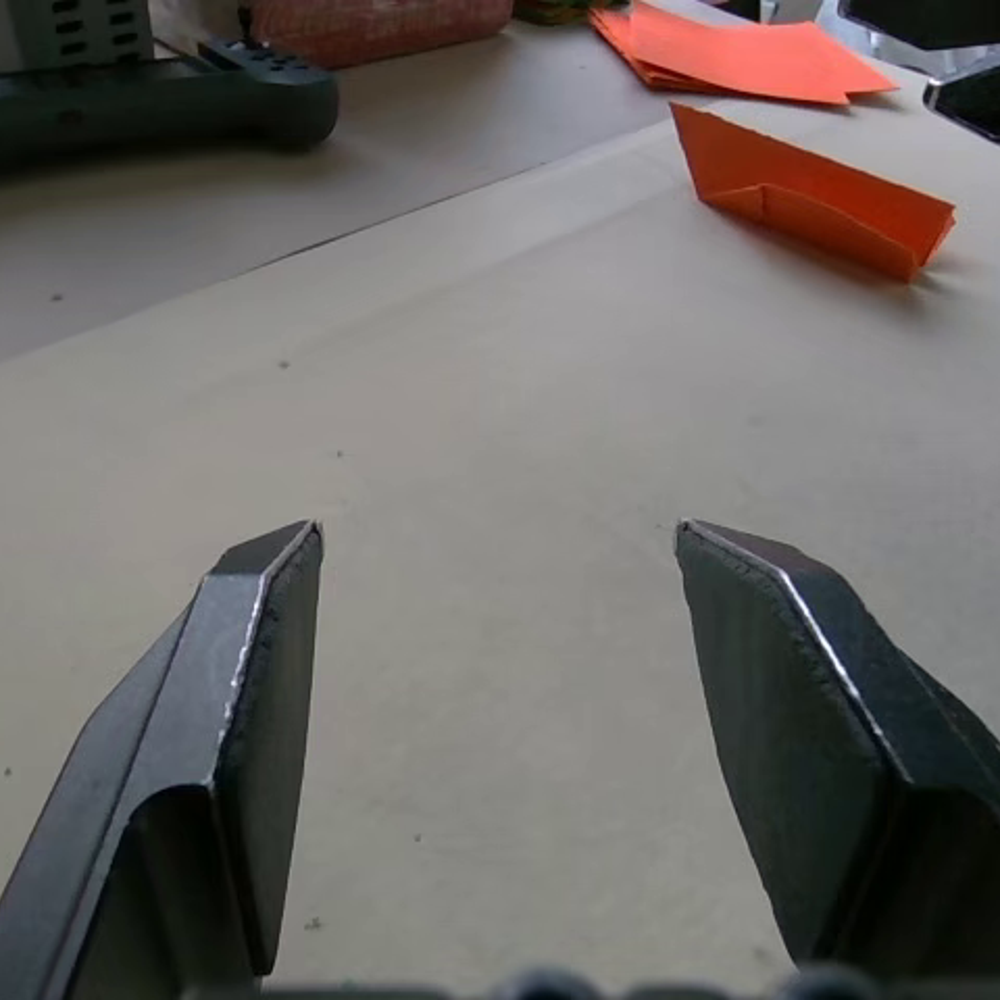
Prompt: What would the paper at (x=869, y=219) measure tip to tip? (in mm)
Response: 126 millimetres

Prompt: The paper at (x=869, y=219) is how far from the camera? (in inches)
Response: 15 inches

